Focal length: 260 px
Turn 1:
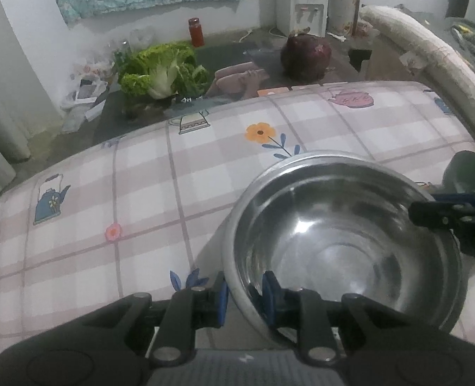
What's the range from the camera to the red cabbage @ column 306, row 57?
0.419 metres
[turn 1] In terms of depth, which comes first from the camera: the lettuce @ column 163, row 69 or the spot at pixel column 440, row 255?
the spot at pixel column 440, row 255
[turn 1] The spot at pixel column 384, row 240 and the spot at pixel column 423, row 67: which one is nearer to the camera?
the spot at pixel column 384, row 240
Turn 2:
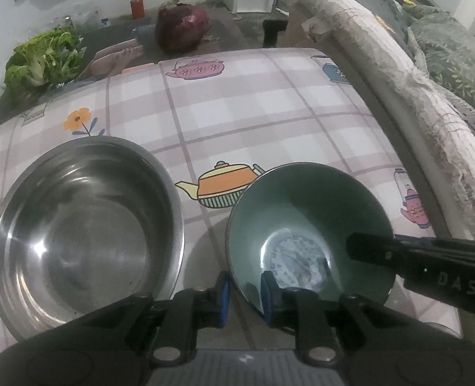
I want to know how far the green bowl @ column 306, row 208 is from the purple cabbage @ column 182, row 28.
0.361 metres
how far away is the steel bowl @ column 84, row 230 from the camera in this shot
0.187 metres
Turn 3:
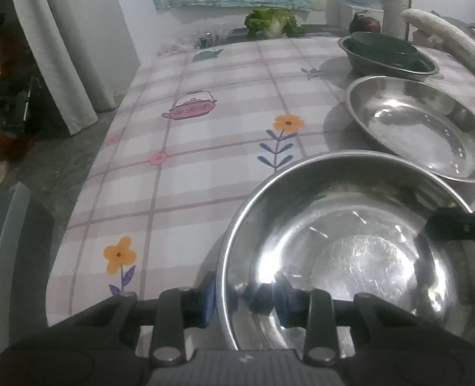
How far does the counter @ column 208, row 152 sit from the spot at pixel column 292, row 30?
0.547 metres
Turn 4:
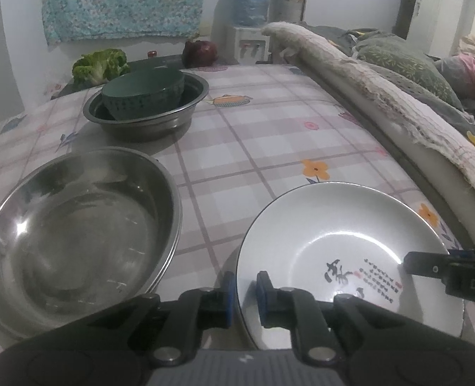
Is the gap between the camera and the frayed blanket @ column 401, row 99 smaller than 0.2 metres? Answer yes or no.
no
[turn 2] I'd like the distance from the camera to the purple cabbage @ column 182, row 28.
0.366 metres
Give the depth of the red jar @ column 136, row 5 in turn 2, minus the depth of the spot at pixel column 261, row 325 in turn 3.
1.117 metres
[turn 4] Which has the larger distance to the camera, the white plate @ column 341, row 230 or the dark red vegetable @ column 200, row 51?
the dark red vegetable
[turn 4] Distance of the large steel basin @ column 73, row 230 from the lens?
0.209 metres
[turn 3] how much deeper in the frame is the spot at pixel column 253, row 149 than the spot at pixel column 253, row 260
0.103 metres
